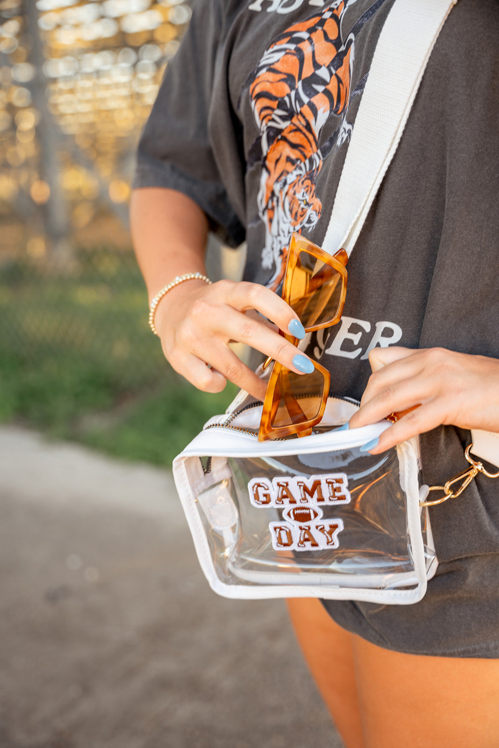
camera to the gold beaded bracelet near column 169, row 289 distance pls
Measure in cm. ~75.7 cm.
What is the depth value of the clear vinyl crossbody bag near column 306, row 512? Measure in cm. ~63.7 cm.
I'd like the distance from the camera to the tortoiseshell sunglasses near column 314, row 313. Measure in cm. ~62.0 cm.
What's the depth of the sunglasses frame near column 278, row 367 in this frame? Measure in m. ~0.617 m.
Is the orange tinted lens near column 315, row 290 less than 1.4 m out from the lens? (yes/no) Yes.
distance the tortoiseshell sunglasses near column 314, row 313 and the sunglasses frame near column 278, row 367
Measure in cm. ~4.6 cm.
